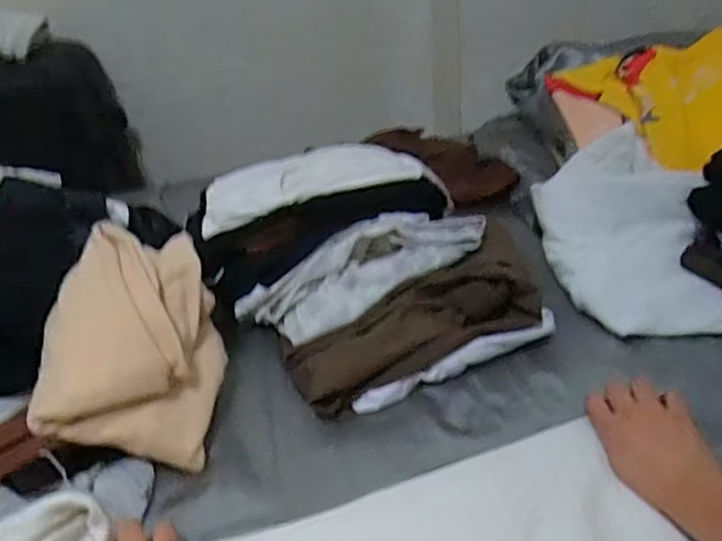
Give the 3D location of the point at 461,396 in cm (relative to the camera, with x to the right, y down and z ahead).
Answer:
(10.4, 13.1, 63.9)

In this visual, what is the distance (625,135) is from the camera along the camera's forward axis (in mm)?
797

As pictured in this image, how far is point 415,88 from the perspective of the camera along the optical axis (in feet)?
4.845

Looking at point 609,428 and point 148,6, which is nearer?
point 609,428

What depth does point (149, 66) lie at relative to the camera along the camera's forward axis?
1.553 metres

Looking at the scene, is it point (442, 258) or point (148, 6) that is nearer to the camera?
point (442, 258)

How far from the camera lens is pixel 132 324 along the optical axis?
0.577m

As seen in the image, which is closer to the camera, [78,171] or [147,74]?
[78,171]

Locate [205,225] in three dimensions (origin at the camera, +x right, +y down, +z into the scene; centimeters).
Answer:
(-20.4, -5.9, 81.1)

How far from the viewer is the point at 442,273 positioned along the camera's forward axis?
70.1cm

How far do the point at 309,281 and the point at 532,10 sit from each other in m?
1.006

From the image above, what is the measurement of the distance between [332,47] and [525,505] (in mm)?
1238

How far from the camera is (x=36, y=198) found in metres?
0.823

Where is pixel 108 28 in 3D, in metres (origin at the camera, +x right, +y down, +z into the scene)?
(-0.610, -0.587, 1.493)

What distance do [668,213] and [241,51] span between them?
114.2 centimetres

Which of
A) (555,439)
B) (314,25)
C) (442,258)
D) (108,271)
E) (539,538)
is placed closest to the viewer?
(539,538)

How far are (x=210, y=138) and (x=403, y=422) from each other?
121.4 cm

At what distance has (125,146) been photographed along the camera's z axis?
1.338 metres

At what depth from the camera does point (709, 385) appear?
0.610 m

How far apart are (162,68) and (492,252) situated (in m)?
1.184

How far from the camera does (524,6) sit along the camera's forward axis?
1388 mm

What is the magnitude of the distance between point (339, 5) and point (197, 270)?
101.7cm

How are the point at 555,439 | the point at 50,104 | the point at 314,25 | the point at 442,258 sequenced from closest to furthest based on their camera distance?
the point at 555,439
the point at 442,258
the point at 50,104
the point at 314,25
